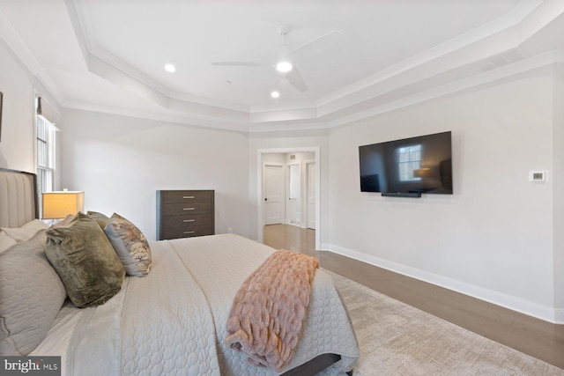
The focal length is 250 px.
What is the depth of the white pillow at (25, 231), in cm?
156.2
